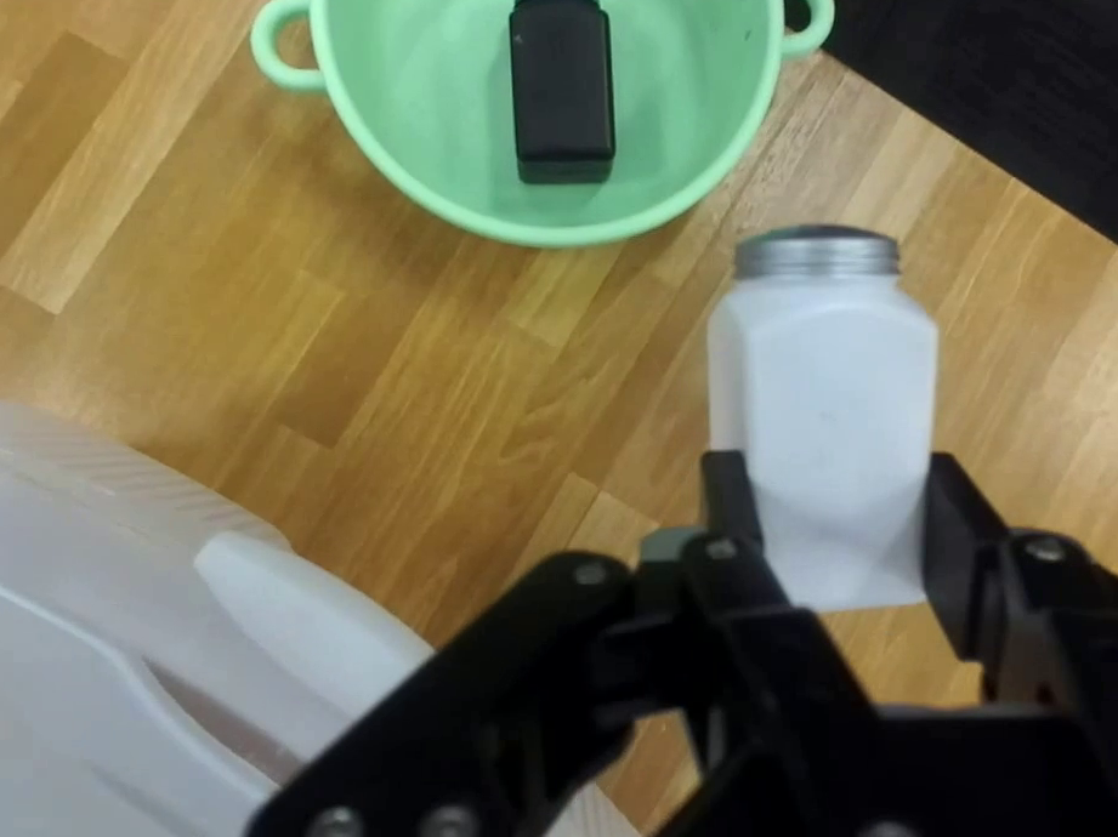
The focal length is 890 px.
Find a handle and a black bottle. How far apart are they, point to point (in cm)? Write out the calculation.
Handle: at (288, 7), depth ≈ 29.5 cm
Black bottle: at (562, 70), depth ≈ 31.2 cm
Offset in the image plane ≈ 9.0 cm
Depth offset = 31.2 − 29.5 = 1.7 cm
Straight-line distance = √(offset in the image plane² + depth offset²) = √(9.0² + 1.7²) = 9.2 cm
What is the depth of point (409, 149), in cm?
33.2
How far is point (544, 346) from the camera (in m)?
0.348
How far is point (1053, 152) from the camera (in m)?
1.227
